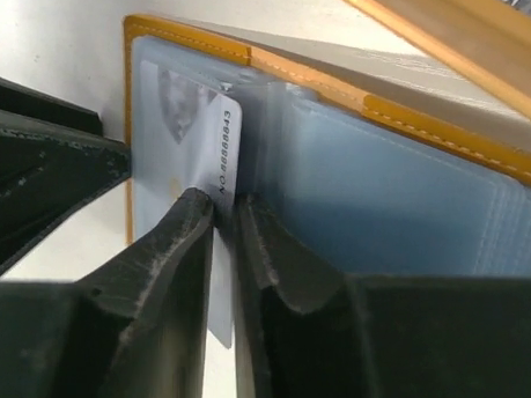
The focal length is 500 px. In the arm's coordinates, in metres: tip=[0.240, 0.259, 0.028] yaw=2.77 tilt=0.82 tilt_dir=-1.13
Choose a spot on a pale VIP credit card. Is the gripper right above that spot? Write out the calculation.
Pale VIP credit card: pixel (187, 144)
Where the gripper would land: (221, 203)
Gap right in the picture ≈ -0.016 m
Gap up in the picture ≈ 0.014 m
Picture right, in the arm's axes = (cos(yaw), sin(yaw)) = (cos(2.77), sin(2.77)) = (-0.932, 0.363)
Picture up, in the arm's axes = (-sin(yaw), cos(yaw)) = (-0.363, -0.932)
Move = gap right × picture right + gap up × picture up = -0.016 × (-0.932, 0.363) + 0.014 × (-0.363, -0.932) = (0.010, -0.019) m
Goal = tip + move = (0.240, 0.259) + (0.010, -0.019) = (0.250, 0.240) m
Distance to move = √(0.010² + (-0.019)²) = 0.021 m
Lined up (within 0.02 m)? 0.021 ≥ 0.02, so no
